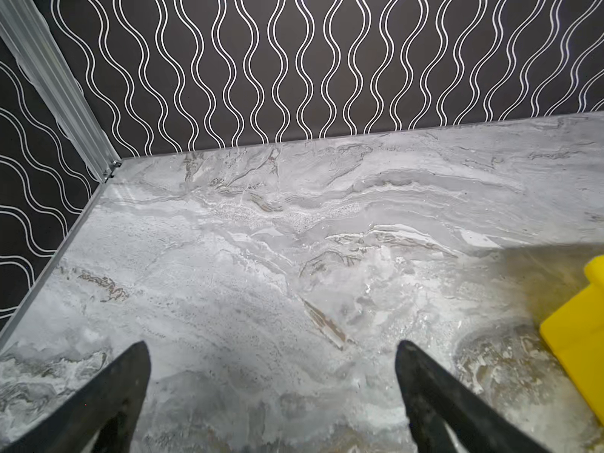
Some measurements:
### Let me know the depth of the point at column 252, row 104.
The depth is 41.5cm.

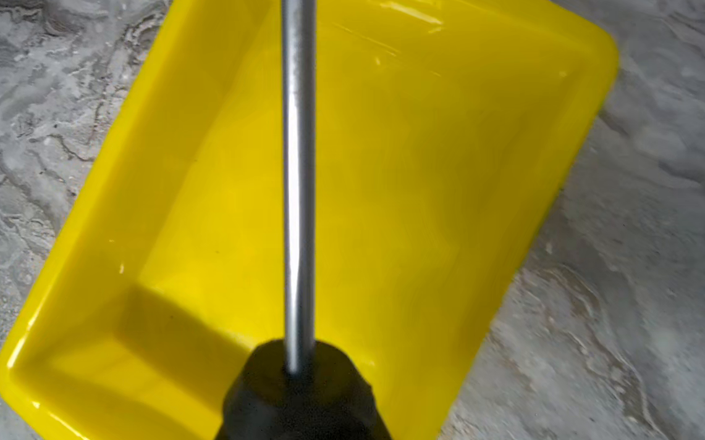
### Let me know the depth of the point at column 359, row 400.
The depth is 7.7cm.

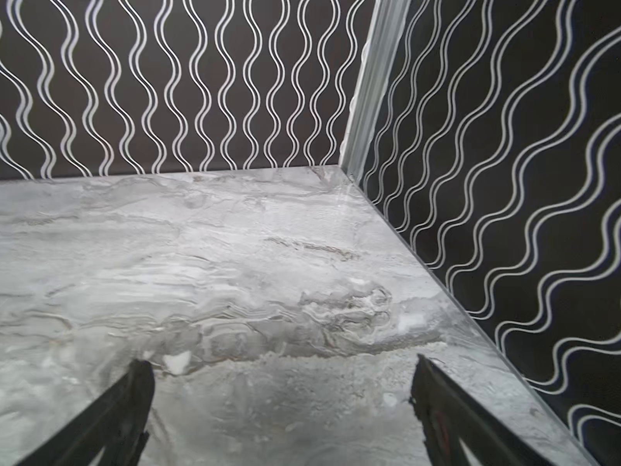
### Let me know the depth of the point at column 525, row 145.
The depth is 28.3cm.

